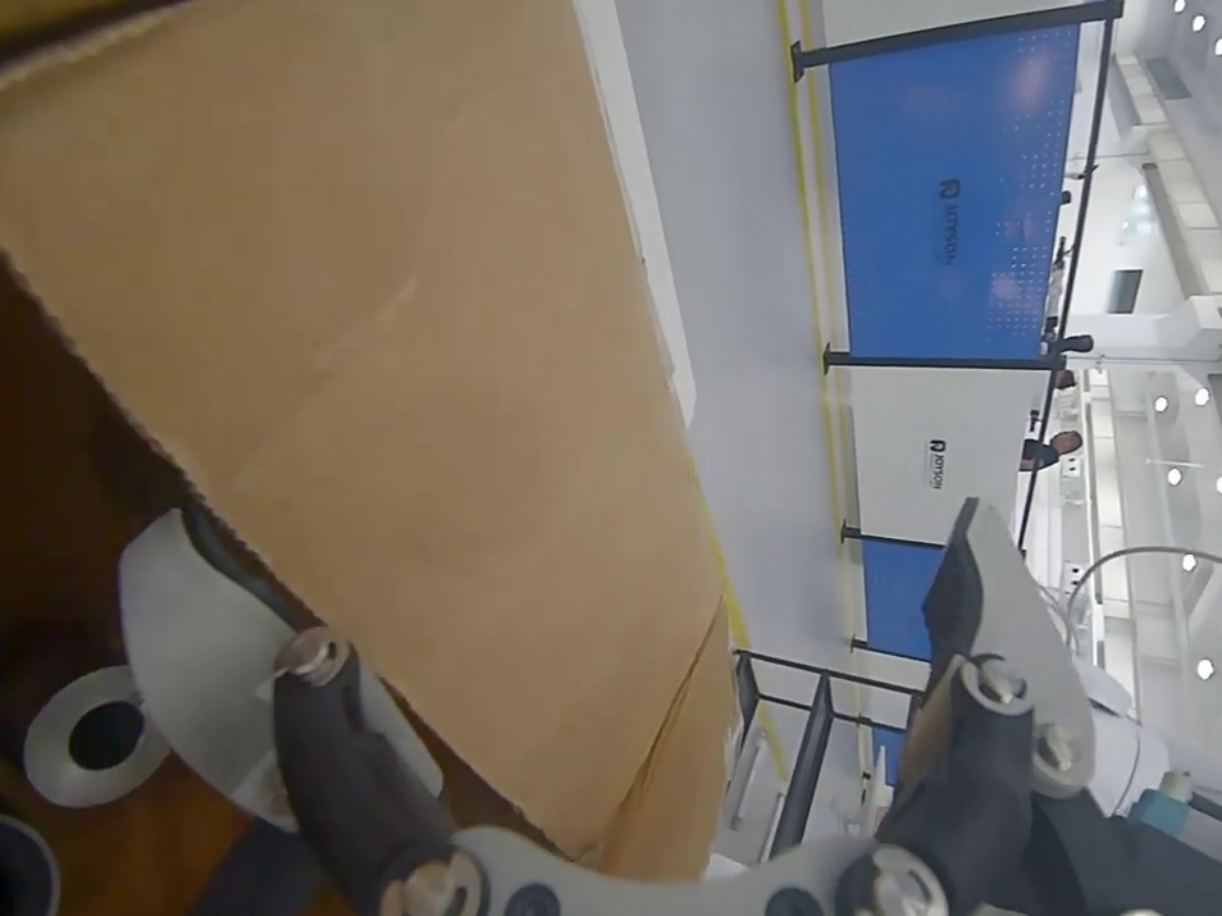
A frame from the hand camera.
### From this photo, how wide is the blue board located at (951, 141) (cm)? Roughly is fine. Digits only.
89

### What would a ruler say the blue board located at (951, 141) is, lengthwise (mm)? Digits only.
1365

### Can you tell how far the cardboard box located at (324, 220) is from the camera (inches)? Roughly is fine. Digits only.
3

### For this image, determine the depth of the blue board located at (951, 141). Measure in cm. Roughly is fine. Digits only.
241

